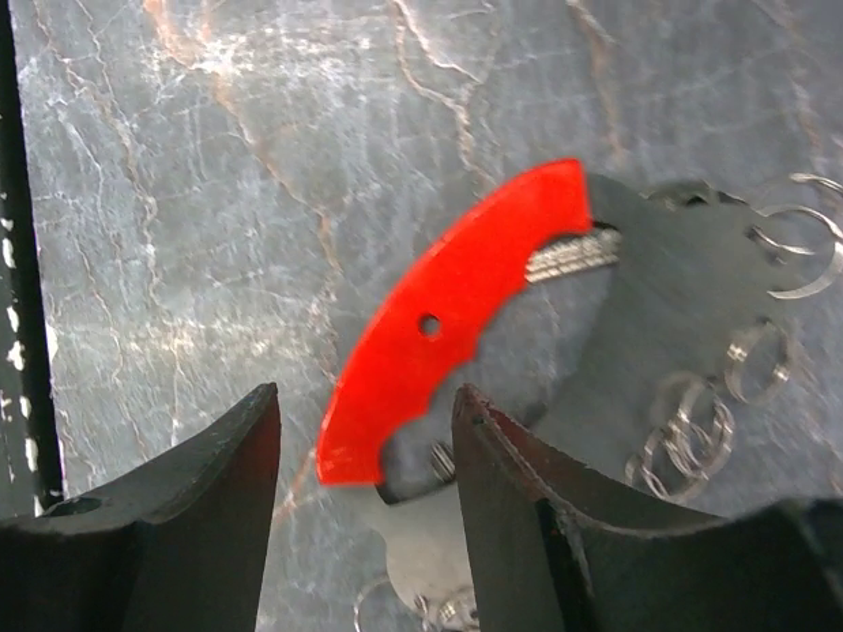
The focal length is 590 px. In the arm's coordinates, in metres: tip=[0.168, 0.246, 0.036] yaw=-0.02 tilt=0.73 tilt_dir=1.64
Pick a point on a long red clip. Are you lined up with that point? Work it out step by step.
Long red clip: pixel (451, 313)
Spot straight below the gripper: (372, 373)
Error right in the image ~ 0.023 m
Error up in the image ~ 0.018 m
Image right, in the arm's axes = (cos(yaw), sin(yaw)) = (cos(-0.02), sin(-0.02)) = (1.000, -0.020)
Image up, in the arm's axes = (-sin(yaw), cos(yaw)) = (0.020, 1.000)
Move = error right * image right + error up * image up = 0.023 * (1.000, -0.020) + 0.018 * (0.020, 1.000) = (0.023, 0.018) m
New position = tip + move = (0.168, 0.246) + (0.023, 0.018) = (0.191, 0.264) m
Length of the move = sqrt(0.023**2 + 0.018**2) = 0.029 m
Lined up (within 0.02 m)? 0.029 >= 0.02, so no
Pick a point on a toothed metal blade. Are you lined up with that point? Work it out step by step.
Toothed metal blade: pixel (574, 255)
Spot straight below the gripper: (372, 373)
Error right in the image ~ 0.056 m
Error up in the image ~ 0.035 m
Image right, in the arm's axes = (cos(yaw), sin(yaw)) = (cos(-0.02), sin(-0.02)) = (1.000, -0.020)
Image up, in the arm's axes = (-sin(yaw), cos(yaw)) = (0.020, 1.000)
Move = error right * image right + error up * image up = 0.056 * (1.000, -0.020) + 0.035 * (0.020, 1.000) = (0.057, 0.034) m
New position = tip + move = (0.168, 0.246) + (0.057, 0.034) = (0.225, 0.280) m
Length of the move = sqrt(0.057**2 + 0.034**2) = 0.066 m
Lined up (within 0.02 m)? 0.066 >= 0.02, so no
